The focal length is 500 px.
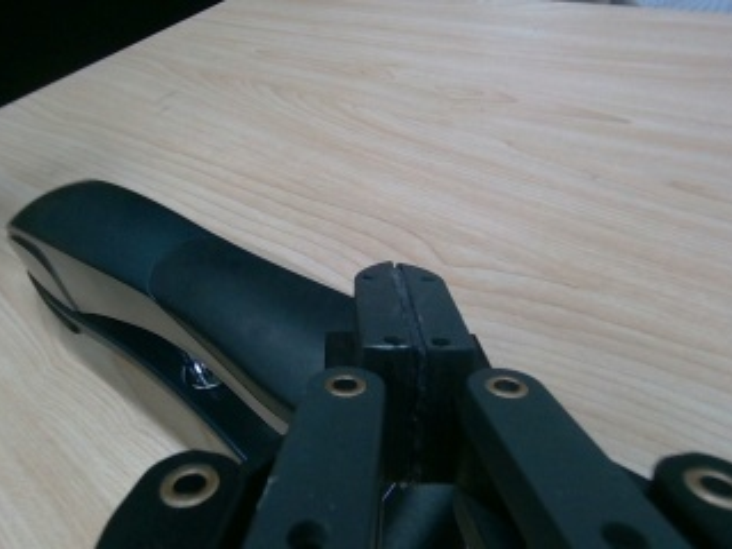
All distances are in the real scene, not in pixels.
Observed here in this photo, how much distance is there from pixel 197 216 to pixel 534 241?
0.187 m

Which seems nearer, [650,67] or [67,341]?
[67,341]

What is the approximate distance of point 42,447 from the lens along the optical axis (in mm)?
192

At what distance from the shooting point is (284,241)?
0.264 m

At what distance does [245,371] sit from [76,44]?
61.3cm

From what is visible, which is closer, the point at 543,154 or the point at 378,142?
the point at 543,154

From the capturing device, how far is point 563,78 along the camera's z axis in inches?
13.86

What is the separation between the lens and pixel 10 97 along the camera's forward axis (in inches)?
20.20

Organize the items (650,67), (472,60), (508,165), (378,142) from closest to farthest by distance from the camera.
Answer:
(508,165)
(378,142)
(650,67)
(472,60)

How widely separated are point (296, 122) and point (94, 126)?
0.173 meters

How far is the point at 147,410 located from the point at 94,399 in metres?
0.027

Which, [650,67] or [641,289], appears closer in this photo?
[641,289]

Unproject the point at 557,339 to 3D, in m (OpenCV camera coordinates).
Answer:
(0.076, 0.026, 0.200)

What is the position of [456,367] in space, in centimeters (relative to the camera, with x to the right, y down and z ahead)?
(1.4, 1.4, 7.5)

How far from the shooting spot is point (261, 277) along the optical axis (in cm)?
16.3

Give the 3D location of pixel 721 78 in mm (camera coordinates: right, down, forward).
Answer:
(231, -127, 327)

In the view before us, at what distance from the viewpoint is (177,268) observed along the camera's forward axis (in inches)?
6.67

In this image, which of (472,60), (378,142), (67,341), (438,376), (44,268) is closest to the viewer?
(438,376)

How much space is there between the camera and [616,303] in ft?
0.688

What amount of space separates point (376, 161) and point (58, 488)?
230 millimetres

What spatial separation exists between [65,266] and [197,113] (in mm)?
230

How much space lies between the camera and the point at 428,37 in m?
0.434

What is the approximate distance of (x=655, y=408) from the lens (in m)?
0.176
